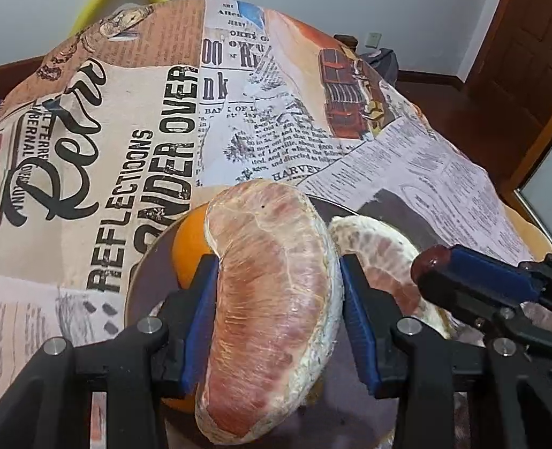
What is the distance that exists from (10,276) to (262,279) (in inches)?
7.46

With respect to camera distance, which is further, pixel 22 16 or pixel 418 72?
pixel 418 72

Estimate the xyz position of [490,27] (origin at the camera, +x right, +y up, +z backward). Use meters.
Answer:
(1.414, 1.233, -1.520)

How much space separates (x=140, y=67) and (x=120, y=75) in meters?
0.030

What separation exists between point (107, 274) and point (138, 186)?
0.093 meters

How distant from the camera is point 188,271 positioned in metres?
0.172

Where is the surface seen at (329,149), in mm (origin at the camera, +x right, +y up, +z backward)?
(55, 76, -330)

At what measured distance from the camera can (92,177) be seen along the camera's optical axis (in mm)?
273

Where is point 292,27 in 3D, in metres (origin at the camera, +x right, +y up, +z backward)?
(0.028, 0.353, -0.518)

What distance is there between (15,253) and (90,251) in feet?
0.208

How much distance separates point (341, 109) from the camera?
1.283 feet

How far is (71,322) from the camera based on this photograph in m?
0.171

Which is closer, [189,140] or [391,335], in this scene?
[391,335]

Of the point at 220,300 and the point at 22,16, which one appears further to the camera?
the point at 22,16

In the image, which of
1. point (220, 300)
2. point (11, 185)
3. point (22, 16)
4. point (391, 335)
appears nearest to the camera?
point (391, 335)

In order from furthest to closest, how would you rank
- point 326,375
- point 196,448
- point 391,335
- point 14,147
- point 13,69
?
1. point 13,69
2. point 14,147
3. point 326,375
4. point 196,448
5. point 391,335

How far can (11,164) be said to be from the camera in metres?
0.244

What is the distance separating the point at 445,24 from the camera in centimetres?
156.5

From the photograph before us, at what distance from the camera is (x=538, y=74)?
1.322 m

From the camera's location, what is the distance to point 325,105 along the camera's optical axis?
0.394m

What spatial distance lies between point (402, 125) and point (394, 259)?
25.7cm

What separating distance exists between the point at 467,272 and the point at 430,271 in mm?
26

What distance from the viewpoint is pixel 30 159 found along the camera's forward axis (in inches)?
10.32
